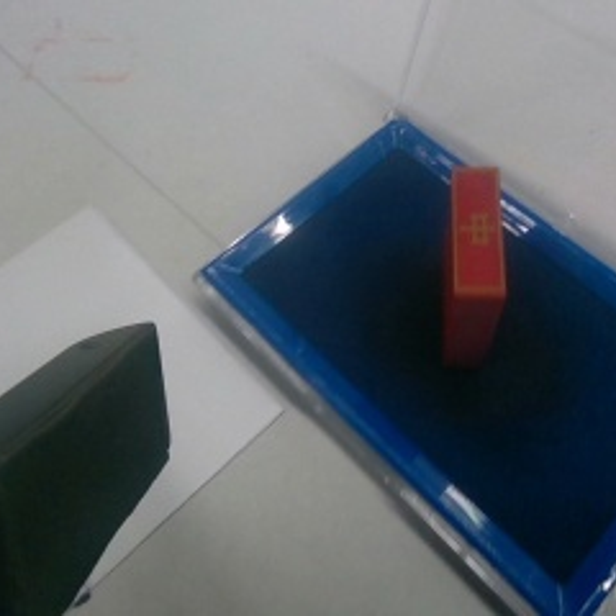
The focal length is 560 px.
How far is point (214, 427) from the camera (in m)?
0.159
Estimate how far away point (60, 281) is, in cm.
18.2
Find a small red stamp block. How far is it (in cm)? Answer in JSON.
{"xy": [476, 275], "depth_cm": 11.3}
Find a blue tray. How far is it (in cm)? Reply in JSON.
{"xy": [547, 445], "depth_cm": 13.8}
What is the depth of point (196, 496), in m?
0.151
